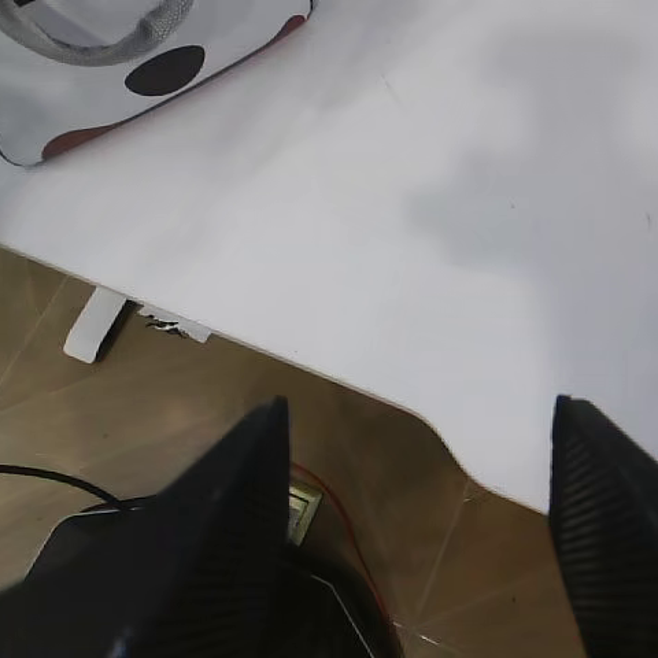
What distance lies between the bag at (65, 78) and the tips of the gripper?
Approx. 39.0 cm
